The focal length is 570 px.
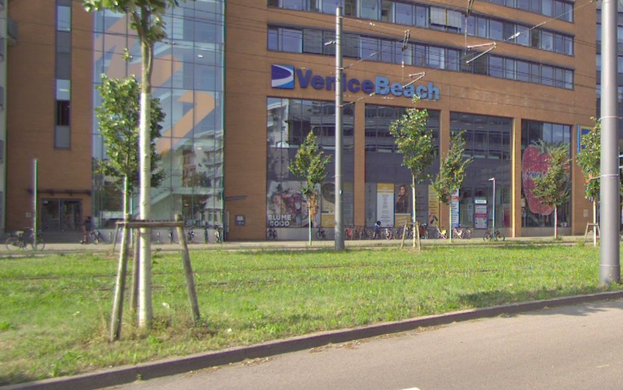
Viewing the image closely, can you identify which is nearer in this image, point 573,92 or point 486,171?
point 486,171

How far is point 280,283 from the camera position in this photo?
1175 centimetres

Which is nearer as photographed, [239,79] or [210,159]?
[210,159]

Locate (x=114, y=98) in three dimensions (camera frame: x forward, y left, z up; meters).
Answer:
(20.45, 6.44, 3.09)

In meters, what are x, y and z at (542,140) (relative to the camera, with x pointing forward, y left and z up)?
(51.13, -21.71, 4.94)

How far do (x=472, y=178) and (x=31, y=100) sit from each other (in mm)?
33362

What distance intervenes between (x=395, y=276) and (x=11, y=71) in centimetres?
3797

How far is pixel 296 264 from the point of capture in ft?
54.7

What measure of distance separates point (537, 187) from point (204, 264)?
32.7 m

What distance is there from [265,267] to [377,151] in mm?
31826

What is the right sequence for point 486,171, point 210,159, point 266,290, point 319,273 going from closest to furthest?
point 266,290
point 319,273
point 210,159
point 486,171

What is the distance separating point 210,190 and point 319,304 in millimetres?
33250

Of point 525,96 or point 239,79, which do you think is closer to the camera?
point 239,79

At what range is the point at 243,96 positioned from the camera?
43.8 m

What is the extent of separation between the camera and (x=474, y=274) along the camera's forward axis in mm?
11727

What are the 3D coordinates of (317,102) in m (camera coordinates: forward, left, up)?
(44.97, -0.60, 6.90)

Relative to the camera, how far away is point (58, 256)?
19.0 meters

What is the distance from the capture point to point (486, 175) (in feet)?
160

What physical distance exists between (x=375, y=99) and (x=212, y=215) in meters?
15.6

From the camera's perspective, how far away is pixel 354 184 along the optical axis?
45064 millimetres

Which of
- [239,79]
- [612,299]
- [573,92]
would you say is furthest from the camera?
[573,92]

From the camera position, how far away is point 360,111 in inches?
1784

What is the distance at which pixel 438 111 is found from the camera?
47.1 meters
